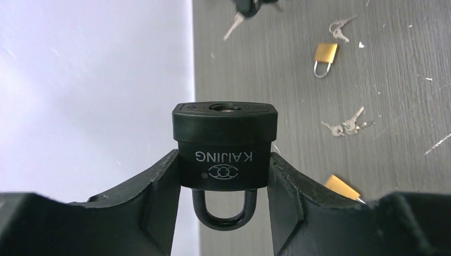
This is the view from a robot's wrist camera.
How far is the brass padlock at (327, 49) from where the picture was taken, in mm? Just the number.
392
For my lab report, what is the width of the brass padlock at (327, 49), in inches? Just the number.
1.3
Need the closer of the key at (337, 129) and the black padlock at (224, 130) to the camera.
black padlock
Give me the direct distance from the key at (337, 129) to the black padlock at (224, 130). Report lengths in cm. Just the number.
32.7
